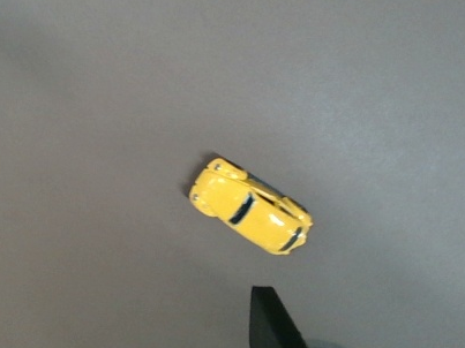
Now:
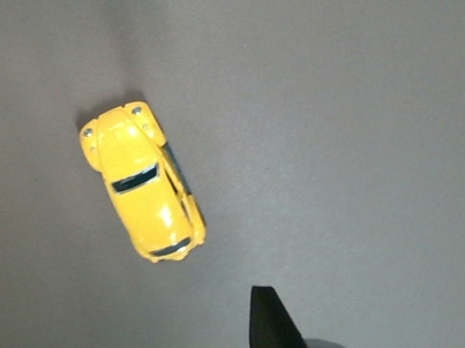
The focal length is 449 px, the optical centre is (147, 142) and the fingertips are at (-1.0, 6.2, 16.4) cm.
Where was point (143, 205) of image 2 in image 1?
[256, 223]
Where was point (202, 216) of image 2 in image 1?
[301, 206]
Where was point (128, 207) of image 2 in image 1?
[248, 229]
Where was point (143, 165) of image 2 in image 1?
[241, 198]
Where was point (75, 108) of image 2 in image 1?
[178, 184]
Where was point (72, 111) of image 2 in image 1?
[176, 186]
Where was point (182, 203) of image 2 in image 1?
[281, 207]
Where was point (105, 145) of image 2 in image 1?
[211, 199]
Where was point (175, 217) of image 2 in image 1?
[283, 218]
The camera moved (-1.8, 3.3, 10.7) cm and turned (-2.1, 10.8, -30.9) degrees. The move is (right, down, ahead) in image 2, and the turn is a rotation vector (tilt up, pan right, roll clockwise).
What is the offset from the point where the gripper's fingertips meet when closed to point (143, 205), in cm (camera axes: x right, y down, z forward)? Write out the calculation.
In image 1: (256, 223)
Lens distortion: small
With the camera's turn undone = (256, 223) rotated by (2.1, -10.8, 30.9) degrees = (122, 227)
Disparity in y = 227 - 205 = 22 px
Pixels from centre = 227 - 142 = 85 px
Depth = (focal length × move down - pixels from centre × move ahead) / disparity = (449 × 3.3 - 85 × 10.7) / 22 = (1481.7 - 909.5) / 22 = 572.2 / 22 = 26.0 cm
Right of the camera = (x - centre x) × depth / focal length = (143 - 147) × 26.0 / 449 = -0.2 cm
Down from the camera = (y - centre y) × depth / focal length = (205 - 142) × 26.0 / 449 = 3.6 cm
From the fingertips = (right, down, depth) - fingertips = (-0.2, 3.6, 26.0) - (-1.0, 6.2, 16.4) = (0.8, -2.6, 9.6) cm
Between the fingers? no
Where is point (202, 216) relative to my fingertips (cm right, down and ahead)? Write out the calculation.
In image 1: (301, 206)
Lens distortion: small
With the camera's turn undone = (301, 206) rotated by (2.1, -10.8, 30.9) degrees = (167, 233)
Disparity in x = 167 - 202 = -35 px
Pixels from centre = 167 - 147 = 20 px
Depth = (focal length × move right - pixels from centre × move ahead) / disparity = (449 × (-1.8) - 20 × 10.7) / (-35) = (-808.2 - 214) / (-35) = -1022.2 / (-35) = 29.2 cm
Right of the camera = (x - centre x) × depth / focal length = (202 - 147) × 29.2 / 449 = 3.6 cm
Down from the camera = (y - centre y) × depth / focal length = (216 - 142) × 29.2 / 449 = 4.8 cm
From the fingertips = (right, down, depth) - fingertips = (3.6, 4.8, 29.2) - (-1.0, 6.2, 16.4) = (4.6, -1.4, 12.8) cm
Between the fingers? no
